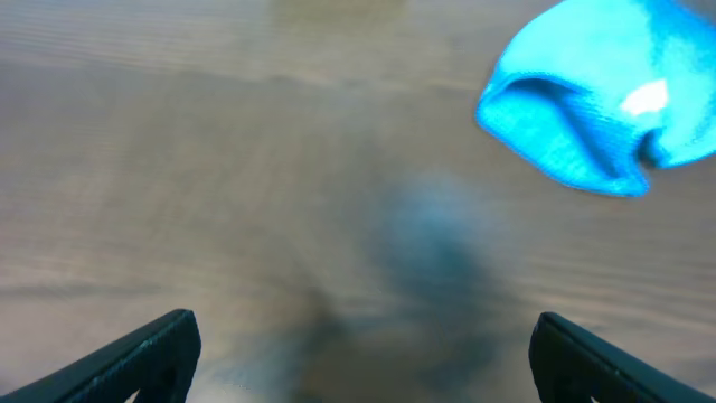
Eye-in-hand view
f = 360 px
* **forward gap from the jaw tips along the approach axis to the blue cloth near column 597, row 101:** 186 millimetres
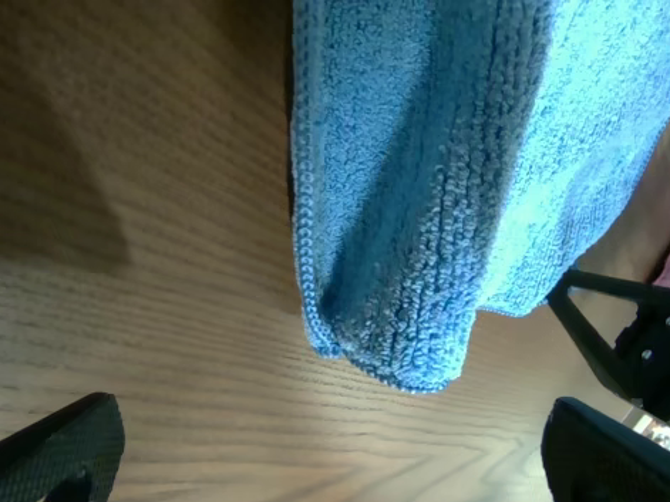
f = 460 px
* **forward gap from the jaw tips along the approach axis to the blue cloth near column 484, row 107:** 47 millimetres
